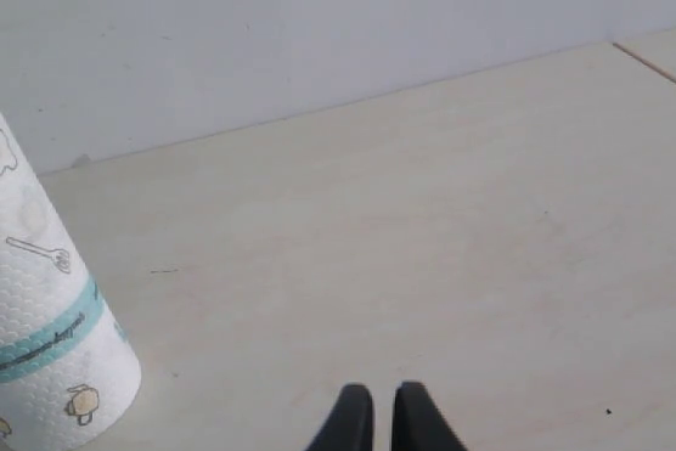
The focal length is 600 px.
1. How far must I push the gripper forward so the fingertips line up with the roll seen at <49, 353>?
7.0 in from the fingertips.
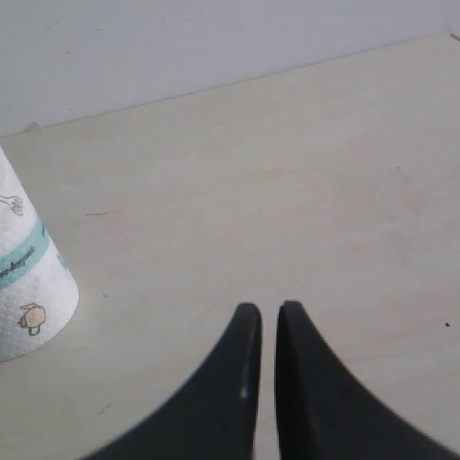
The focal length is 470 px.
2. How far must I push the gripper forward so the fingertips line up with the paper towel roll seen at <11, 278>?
7.1 in from the fingertips.
